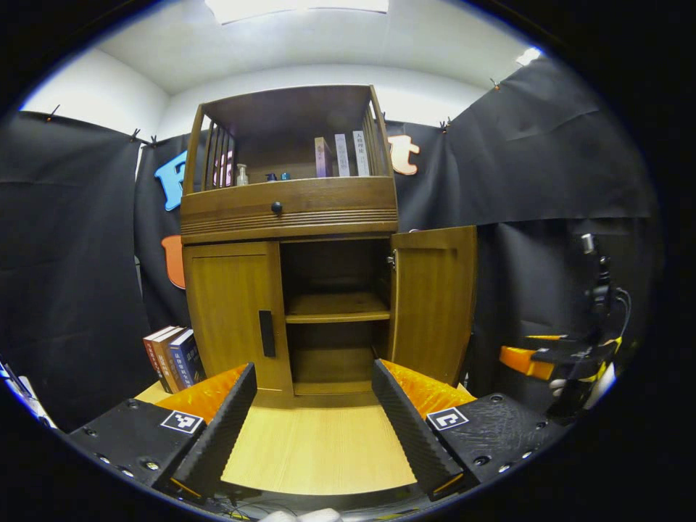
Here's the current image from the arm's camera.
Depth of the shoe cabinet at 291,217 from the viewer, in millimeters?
Depth: 491 millimeters.
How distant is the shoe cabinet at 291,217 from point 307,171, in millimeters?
Close to 466 millimeters.
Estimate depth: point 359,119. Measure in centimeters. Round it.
Roughly 69 centimeters.
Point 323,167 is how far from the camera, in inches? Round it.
About 27 inches from the camera.
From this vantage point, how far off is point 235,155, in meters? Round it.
I'd estimate 0.78 meters.
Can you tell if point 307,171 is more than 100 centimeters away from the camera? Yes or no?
No.
